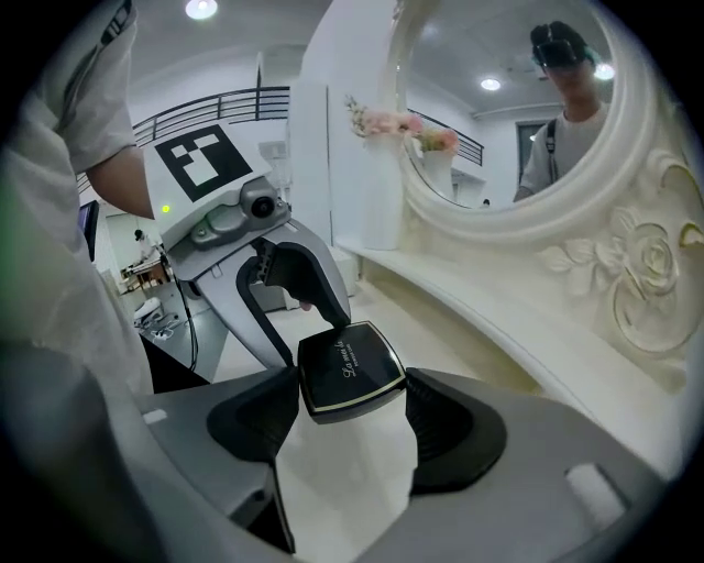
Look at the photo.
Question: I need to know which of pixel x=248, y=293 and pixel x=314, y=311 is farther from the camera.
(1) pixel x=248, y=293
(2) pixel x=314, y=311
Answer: 2

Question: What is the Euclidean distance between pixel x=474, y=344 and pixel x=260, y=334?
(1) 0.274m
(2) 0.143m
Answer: 1

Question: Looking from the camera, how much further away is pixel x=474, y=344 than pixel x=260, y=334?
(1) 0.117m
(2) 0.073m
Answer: 1

